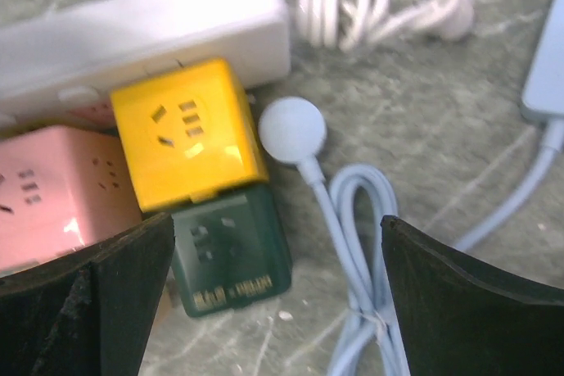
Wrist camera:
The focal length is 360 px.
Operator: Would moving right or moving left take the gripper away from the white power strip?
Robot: Right
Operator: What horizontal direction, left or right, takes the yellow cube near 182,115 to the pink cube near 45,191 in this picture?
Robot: Left
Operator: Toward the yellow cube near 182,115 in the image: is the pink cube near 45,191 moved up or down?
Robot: Up
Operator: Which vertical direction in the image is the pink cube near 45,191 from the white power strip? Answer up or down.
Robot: Down
